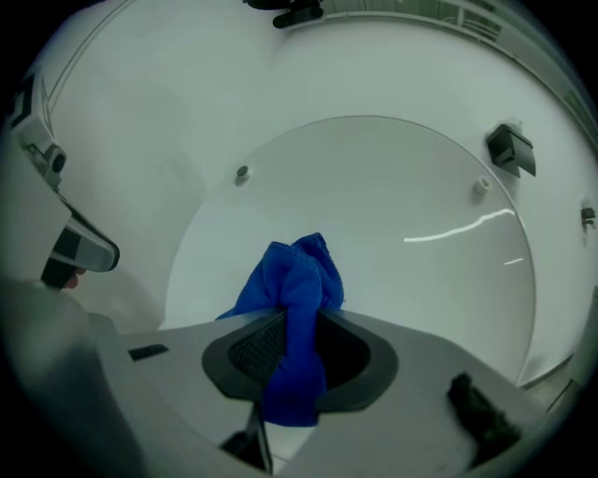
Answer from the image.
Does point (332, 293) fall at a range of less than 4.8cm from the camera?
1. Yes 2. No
2
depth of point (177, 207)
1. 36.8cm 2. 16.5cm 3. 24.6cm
1
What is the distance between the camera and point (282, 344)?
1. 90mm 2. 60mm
1
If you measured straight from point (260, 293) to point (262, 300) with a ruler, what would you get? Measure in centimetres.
0.6cm
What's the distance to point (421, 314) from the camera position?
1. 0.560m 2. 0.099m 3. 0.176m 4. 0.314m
2
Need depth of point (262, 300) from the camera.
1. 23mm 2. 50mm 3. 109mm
3
